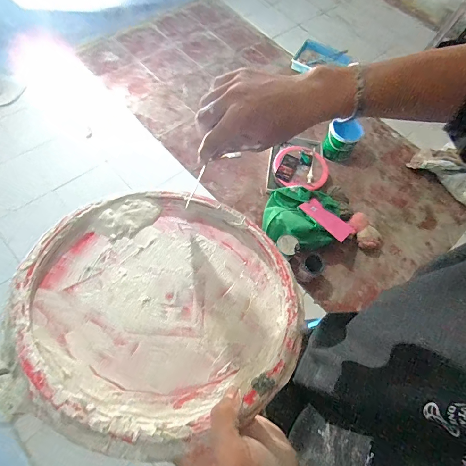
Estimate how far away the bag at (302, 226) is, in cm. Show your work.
Edges: (262, 216), (339, 216)
Physical size ≈ 39.0 cm
Apparent size = 339 − 262 = 77 px
Focal length ≈ 310 px
Depth = focal length × physical size / apparent size = 310 × 39.0 / 77 = 157.0 cm
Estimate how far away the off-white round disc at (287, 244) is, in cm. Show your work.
Edges: (276, 245), (299, 245)
Physical size ≈ 10.7 cm
Apparent size = 299 − 276 = 23 px
Depth = focal length × physical size / apparent size = 310 × 10.7 / 23 = 144.2 cm
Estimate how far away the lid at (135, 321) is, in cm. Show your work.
Edges: (5, 319), (304, 318)
Physical size ≈ 33.8 cm
Apparent size = √((304 − 5)² + (319 − 318)²) = 299 px
Depth = focal length × physical size / apparent size = 310 × 33.8 / 299 = 35.0 cm
